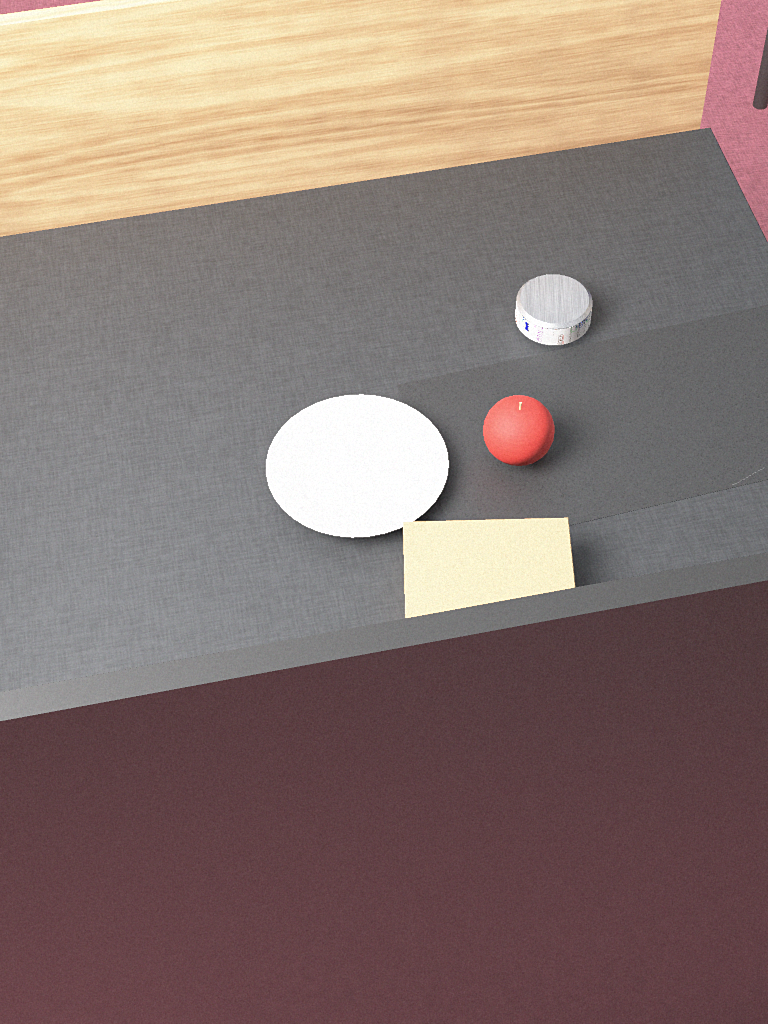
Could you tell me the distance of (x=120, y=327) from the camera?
1823mm

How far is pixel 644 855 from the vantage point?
4.192 feet

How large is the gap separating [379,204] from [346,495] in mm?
450

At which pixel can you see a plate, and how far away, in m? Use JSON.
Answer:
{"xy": [357, 465], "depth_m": 1.687}

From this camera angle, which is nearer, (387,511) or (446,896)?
(446,896)

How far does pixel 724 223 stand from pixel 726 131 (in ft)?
4.008

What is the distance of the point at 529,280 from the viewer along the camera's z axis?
5.930 ft

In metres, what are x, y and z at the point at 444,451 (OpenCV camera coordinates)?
(0.063, -0.063, 1.675)

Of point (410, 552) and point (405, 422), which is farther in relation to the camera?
point (405, 422)

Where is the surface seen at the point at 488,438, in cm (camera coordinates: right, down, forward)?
(10.8, -7.6, 165.6)

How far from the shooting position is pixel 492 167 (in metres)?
1.972

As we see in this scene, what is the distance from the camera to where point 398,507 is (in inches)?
64.80

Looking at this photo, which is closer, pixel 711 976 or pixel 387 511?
pixel 711 976

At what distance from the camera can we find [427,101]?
77.03 inches

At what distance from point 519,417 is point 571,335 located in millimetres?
184

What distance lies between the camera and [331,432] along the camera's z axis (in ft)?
5.616

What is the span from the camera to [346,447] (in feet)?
5.585

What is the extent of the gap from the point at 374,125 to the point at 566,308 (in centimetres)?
38.2
